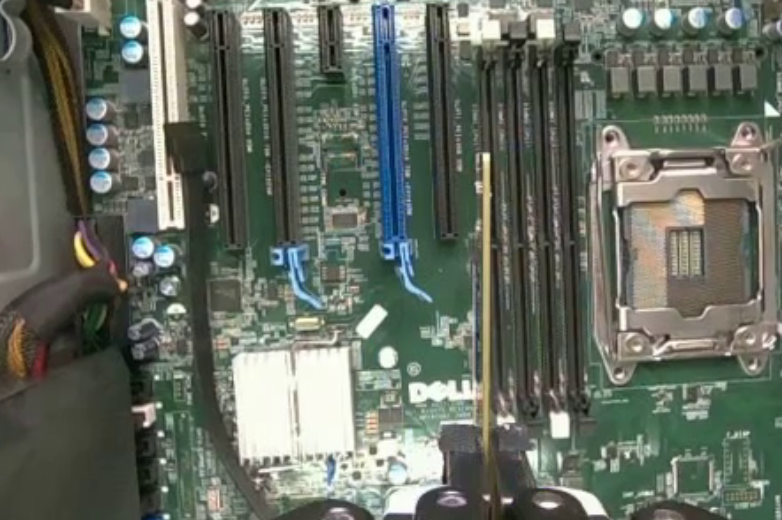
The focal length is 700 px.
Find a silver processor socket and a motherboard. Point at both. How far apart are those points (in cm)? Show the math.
Silver processor socket: at (687, 250), depth ~ 27.8 cm
Motherboard: at (344, 154), depth ~ 27.0 cm
Difference in the image plane ~ 14.1 cm
Depth difference = 27.8 - 27.0 = 0.8 cm
Total distance = sqrt(difference in the image plane**2 + depth difference**2) = sqrt(14.1**2 + 0.8**2) = 14.1 cm
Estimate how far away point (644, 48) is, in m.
0.275
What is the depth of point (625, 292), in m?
0.276
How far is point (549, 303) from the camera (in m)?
0.275
